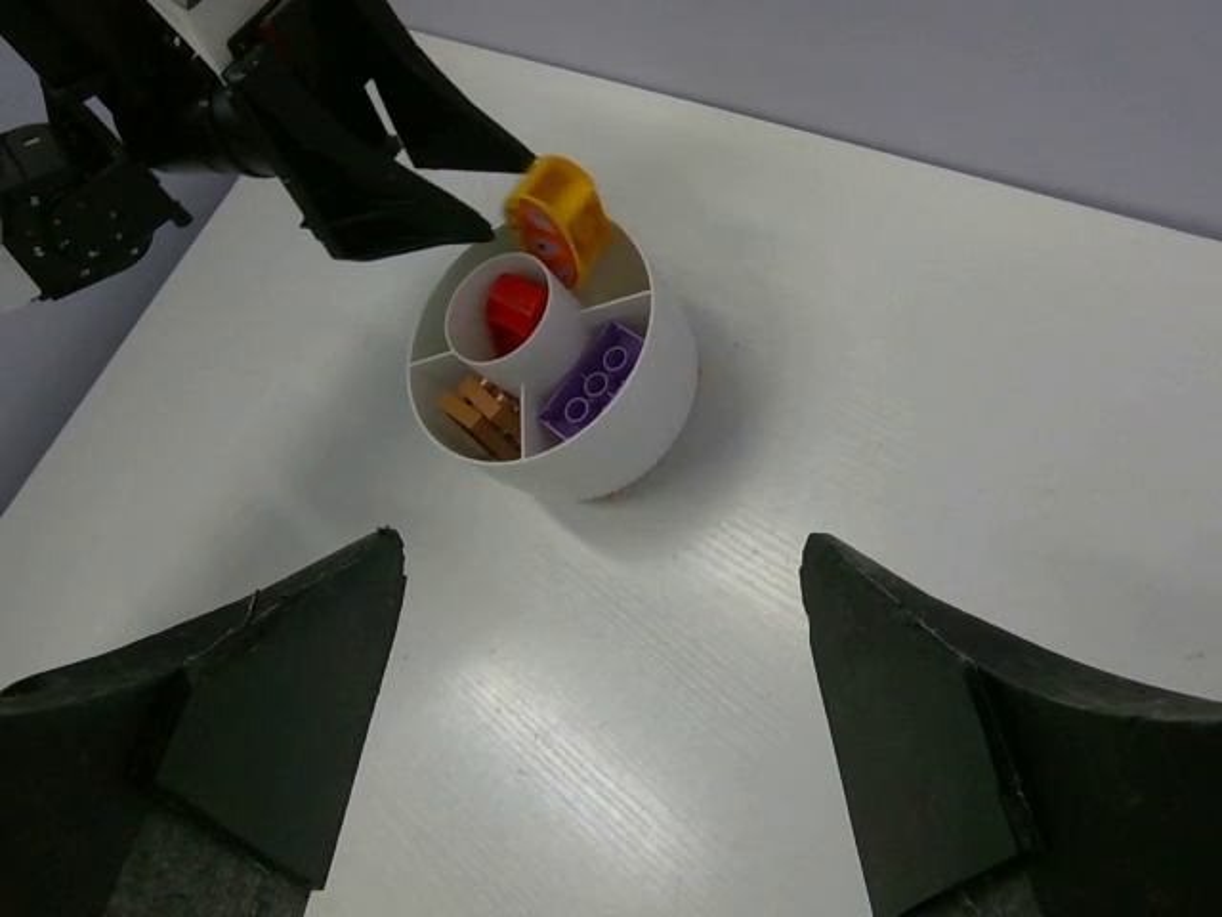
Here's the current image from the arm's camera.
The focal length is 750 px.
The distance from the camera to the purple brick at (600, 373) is 37.5 cm.
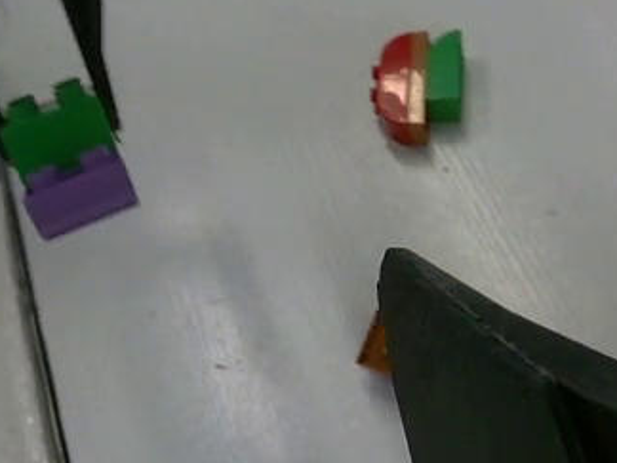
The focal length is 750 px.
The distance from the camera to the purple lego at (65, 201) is 22.0 cm.
